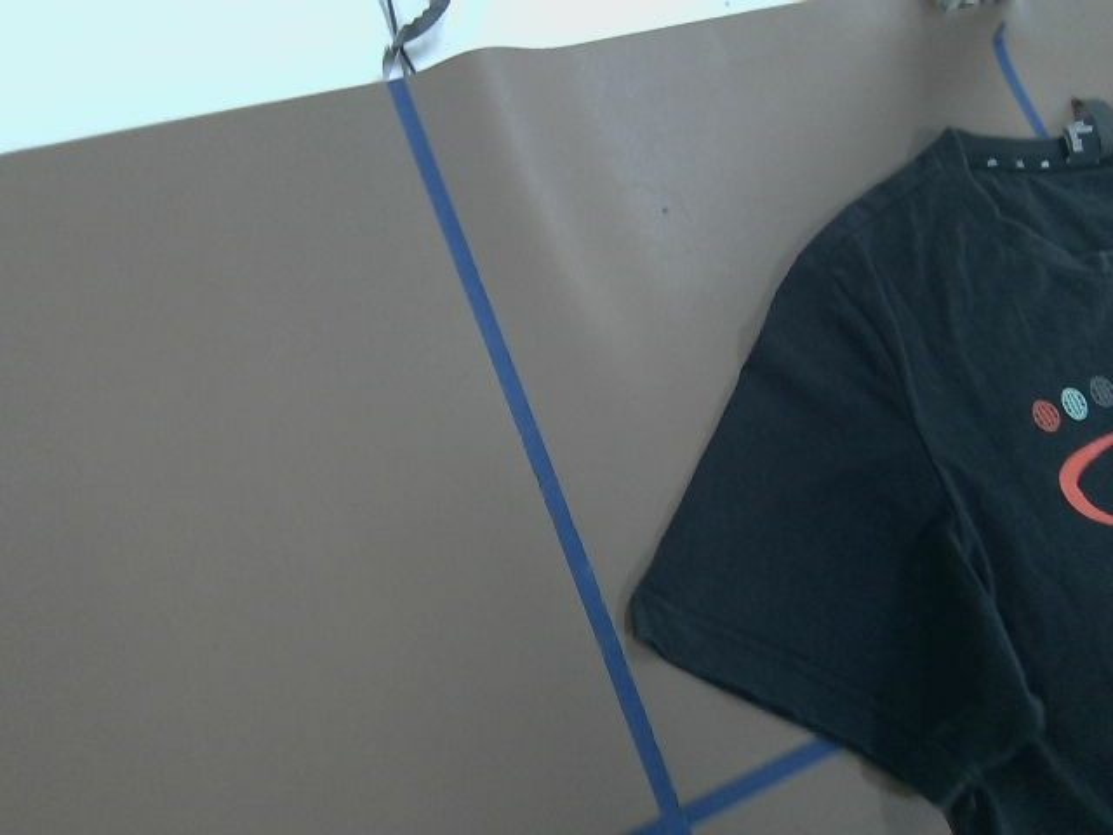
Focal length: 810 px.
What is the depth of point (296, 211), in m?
0.410
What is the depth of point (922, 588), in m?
0.416
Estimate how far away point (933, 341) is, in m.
0.459
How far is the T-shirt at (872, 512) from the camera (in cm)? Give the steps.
Physical size ≈ 31.7 cm
Opposite edges: (872, 190), (872, 759)
Size in pixels = 759 − 190 = 569 px
Depth = focal length × physical size / size in pixels = 810 × 31.7 / 569 = 45.1 cm
